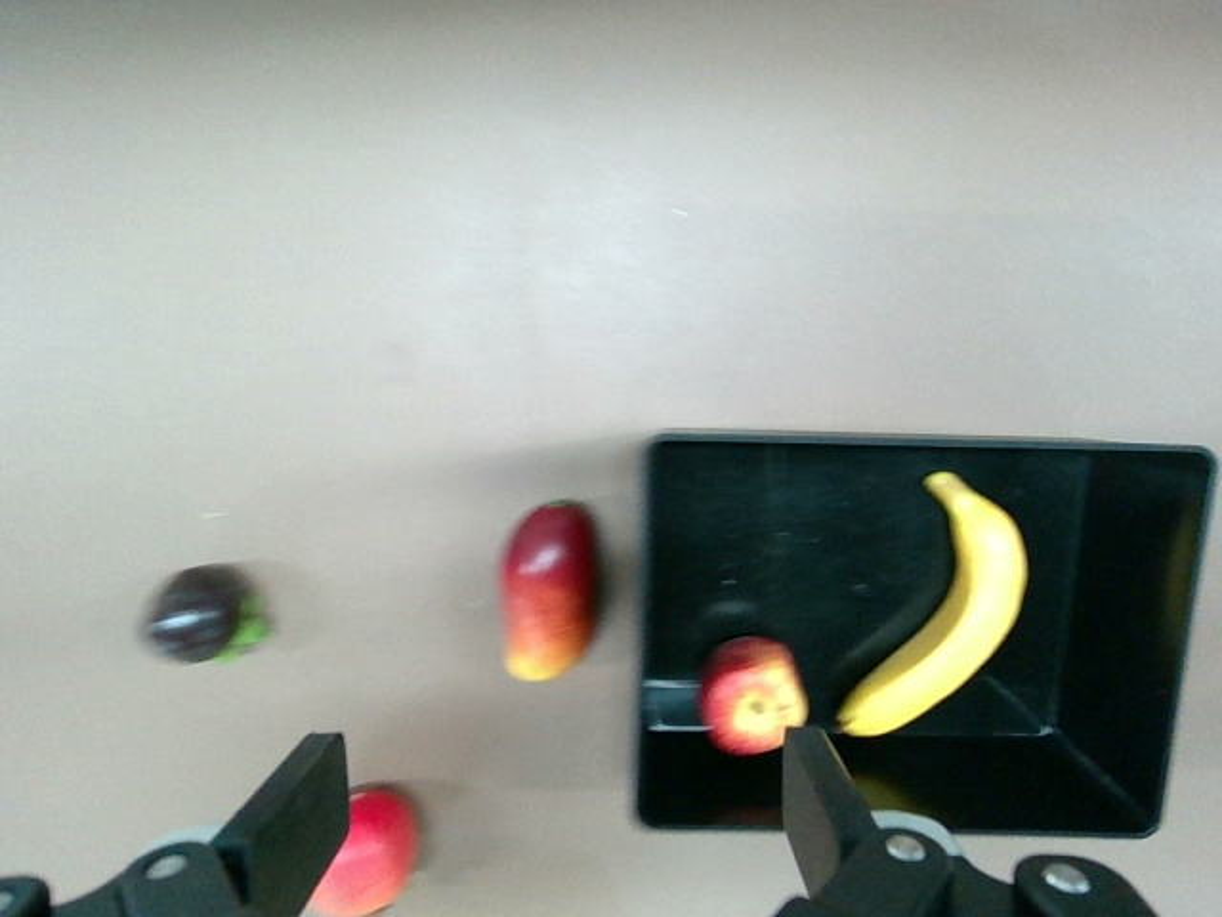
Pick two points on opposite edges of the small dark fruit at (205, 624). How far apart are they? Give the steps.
Physical size ≈ 6.0 cm
Opposite edges: (199, 568), (209, 659)
Apparent size = √((209 - 199)² + (659 - 568)²) = 92 px
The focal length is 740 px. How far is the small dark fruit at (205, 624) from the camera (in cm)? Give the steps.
Distance from the camera = focal length · physical size / apparent size = 740 · 6.0 / 92 = 48.3 cm
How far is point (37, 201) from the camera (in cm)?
47.7
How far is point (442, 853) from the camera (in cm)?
55.7
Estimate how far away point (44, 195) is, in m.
0.48
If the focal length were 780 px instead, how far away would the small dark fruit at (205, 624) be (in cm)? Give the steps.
Distance from the camera = focal length · physical size / apparent size = 780 · 6.0 / 92 = 50.9 cm
